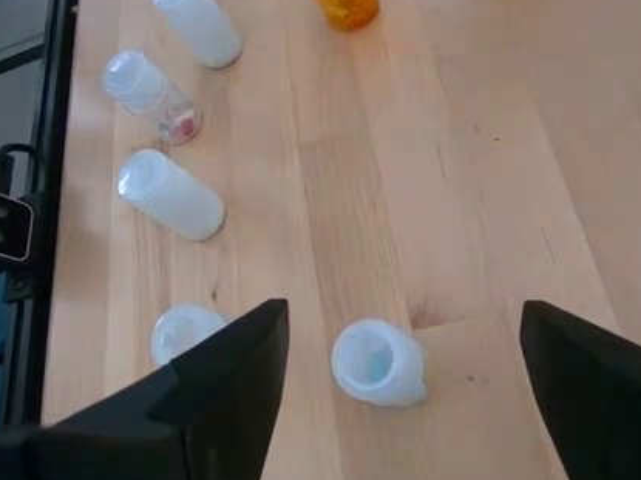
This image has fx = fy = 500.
Question: What left-right shift would put the TCP in line with the small pale bottle at pixel (196,16)? Report lengths in cm. Just the number. Use signs: + is right.
Answer: -11.9

Question: Estimate the left/right move needed to align the gripper with the vial at pixel (138,85). Report lengths in cm. Just the number. Count right as positive.
Answer: -14.6

Question: How far does the hand need to go straight ahead to be even with the small pale bottle at pixel (196,16)? Report lengths in cm. Just the number.
Answer: 25.3

Question: Along the gripper's axis, how far is the vial at pixel (138,85) ahead of the jaws? Report lengths in cm. Just the number.
Answer: 21.4

